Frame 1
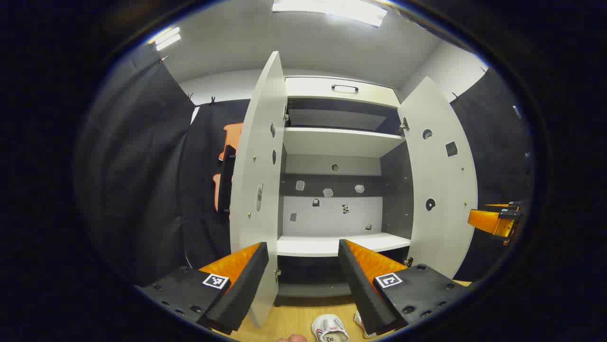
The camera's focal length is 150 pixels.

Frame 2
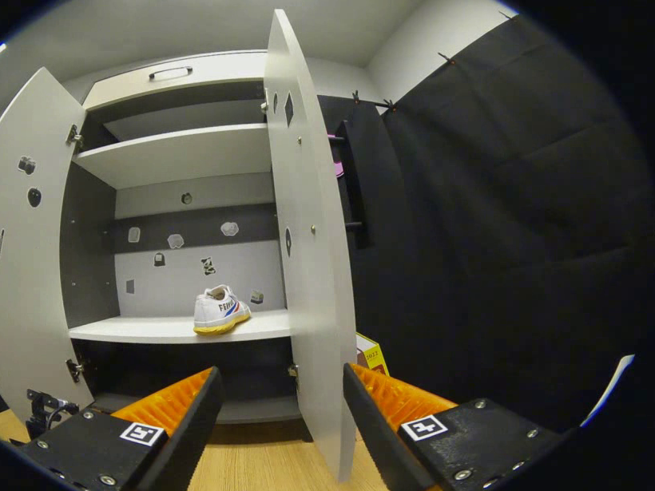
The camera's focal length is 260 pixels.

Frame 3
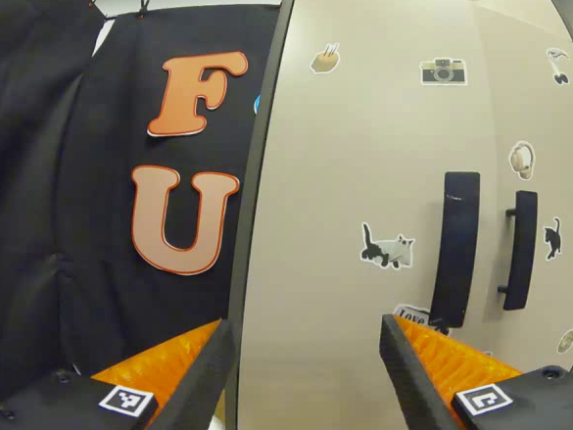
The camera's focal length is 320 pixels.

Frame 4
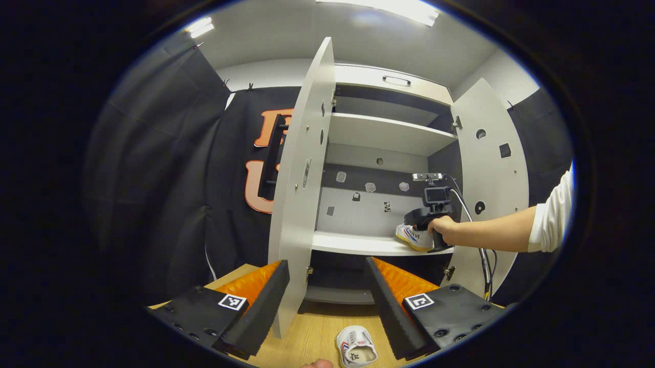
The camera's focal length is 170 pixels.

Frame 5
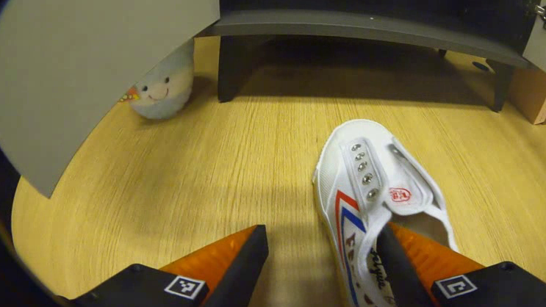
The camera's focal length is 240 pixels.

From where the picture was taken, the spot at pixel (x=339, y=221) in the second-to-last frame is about 27.5 in away.
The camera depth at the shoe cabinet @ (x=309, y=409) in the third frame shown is 12.2 in.
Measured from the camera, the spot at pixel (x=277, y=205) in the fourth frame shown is 6.8 in away.
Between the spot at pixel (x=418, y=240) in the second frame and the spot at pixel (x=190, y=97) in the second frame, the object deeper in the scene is the spot at pixel (x=418, y=240) in the second frame.
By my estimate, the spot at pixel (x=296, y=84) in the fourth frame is 42.5 in from the camera.
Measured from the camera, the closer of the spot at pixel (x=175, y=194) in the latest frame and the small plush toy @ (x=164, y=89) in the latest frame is the spot at pixel (x=175, y=194) in the latest frame.
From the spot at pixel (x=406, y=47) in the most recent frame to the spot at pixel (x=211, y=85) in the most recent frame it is 17.6 in.
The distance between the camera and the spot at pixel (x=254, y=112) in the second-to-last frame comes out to 39.0 in.
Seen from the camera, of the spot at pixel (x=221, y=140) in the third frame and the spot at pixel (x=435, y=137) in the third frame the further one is the spot at pixel (x=221, y=140) in the third frame.
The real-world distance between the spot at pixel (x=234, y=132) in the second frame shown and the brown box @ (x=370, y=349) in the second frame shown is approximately 23.4 in.
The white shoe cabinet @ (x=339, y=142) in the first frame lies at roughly 23.5 in from the camera.
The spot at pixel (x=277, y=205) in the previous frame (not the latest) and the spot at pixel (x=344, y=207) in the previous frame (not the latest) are 21.8 in apart.
